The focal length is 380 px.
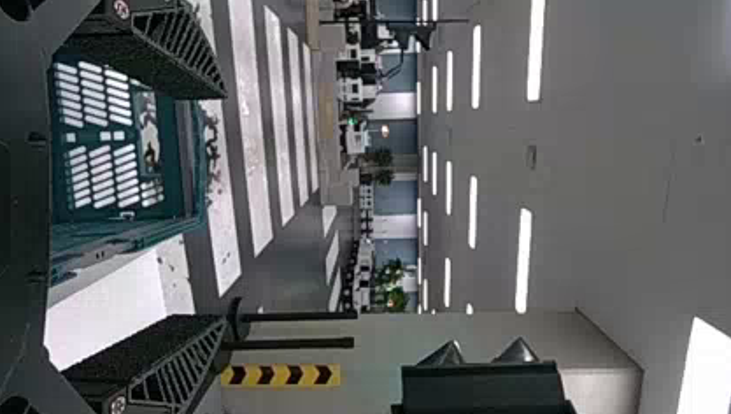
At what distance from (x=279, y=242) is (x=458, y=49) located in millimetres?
5458

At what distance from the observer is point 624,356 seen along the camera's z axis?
2.451 m

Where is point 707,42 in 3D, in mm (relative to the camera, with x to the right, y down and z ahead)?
(1657, -796, 1818)

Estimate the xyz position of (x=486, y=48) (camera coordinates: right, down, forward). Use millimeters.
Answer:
(1752, -2303, 5472)

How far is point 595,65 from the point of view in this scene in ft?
9.039

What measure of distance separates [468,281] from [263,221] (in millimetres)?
4519

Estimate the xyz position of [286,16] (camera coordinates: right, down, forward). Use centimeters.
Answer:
(-92.5, -223.6, 444.6)

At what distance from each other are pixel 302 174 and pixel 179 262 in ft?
10.334

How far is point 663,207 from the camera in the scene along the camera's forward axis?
212.1cm

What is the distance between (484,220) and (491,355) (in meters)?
3.428

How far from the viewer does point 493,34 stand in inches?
201.08

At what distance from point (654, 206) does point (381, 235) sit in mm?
10961

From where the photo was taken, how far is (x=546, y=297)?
368.2 centimetres

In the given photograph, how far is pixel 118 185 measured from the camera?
0.414 m

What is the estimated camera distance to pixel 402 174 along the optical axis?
1267.5cm

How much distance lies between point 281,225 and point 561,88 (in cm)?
295.8

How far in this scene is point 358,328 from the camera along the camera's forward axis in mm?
2970

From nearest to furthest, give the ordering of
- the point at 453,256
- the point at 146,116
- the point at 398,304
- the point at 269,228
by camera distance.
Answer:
1. the point at 146,116
2. the point at 269,228
3. the point at 453,256
4. the point at 398,304

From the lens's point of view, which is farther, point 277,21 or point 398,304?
point 398,304

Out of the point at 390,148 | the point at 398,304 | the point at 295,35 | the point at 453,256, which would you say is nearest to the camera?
the point at 295,35

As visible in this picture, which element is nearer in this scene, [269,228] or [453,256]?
[269,228]

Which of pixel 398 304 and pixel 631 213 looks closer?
pixel 631 213

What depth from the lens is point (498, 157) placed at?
505.1cm
